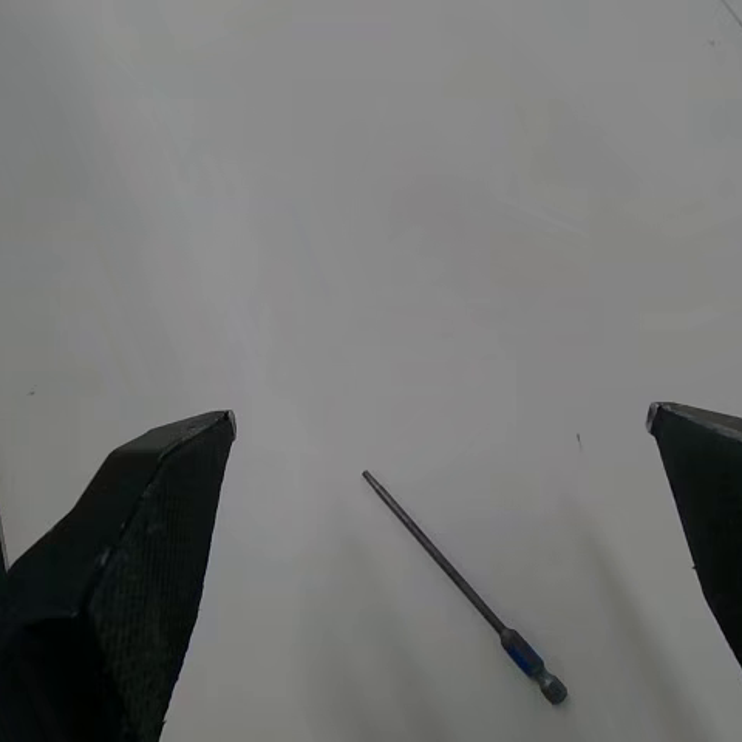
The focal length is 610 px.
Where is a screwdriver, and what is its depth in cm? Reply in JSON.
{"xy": [520, 650], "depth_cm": 18.7}
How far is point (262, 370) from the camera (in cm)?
21.5
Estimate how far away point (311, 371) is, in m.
0.216
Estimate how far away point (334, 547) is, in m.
0.196
